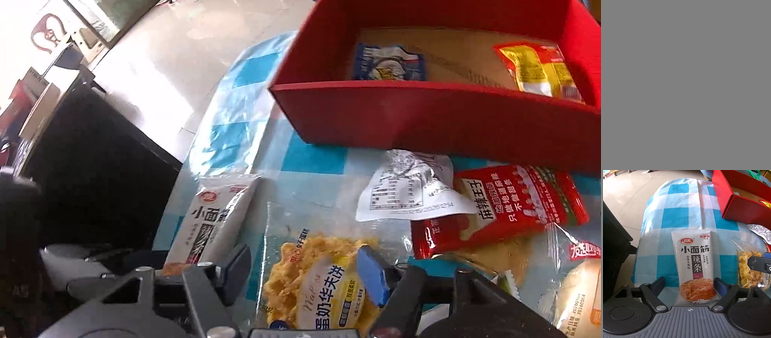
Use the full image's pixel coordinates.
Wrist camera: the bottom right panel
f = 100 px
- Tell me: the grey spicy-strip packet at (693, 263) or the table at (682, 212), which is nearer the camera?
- the grey spicy-strip packet
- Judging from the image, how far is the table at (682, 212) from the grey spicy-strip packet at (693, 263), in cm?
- 11.5 centimeters
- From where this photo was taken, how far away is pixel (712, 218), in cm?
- 19.6 centimeters
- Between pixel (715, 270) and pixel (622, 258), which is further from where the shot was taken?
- pixel (622, 258)
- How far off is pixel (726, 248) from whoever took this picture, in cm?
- 17.5 centimeters
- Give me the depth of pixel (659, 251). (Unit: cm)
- 17.7 centimeters
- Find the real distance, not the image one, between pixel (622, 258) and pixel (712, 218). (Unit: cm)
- 32.9 centimeters
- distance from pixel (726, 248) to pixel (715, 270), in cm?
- 4.8 centimeters
